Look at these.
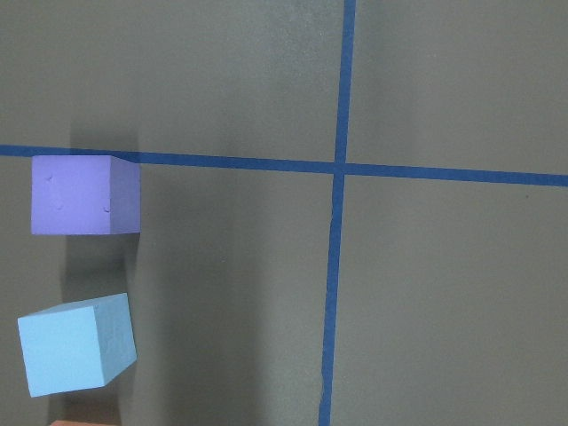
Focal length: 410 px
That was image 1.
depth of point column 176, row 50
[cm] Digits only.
37.0
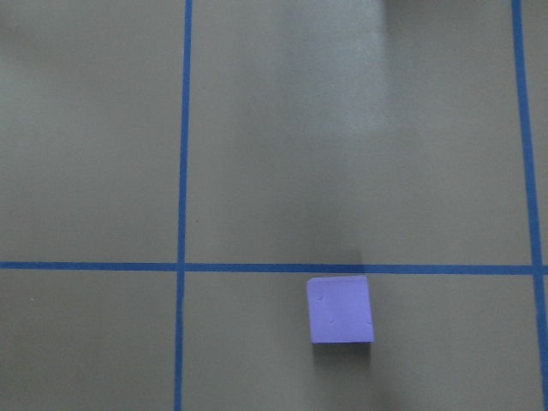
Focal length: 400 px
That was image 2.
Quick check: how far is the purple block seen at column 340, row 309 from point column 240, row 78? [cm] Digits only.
31.1
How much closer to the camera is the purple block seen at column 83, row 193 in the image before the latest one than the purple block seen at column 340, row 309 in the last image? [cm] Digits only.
8.5
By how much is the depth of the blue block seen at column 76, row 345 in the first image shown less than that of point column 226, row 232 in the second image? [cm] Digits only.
18.6
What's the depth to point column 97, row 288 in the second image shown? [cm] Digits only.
51.6
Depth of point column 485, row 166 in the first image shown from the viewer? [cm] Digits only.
35.9
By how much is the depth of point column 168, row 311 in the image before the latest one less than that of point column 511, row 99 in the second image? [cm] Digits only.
7.7
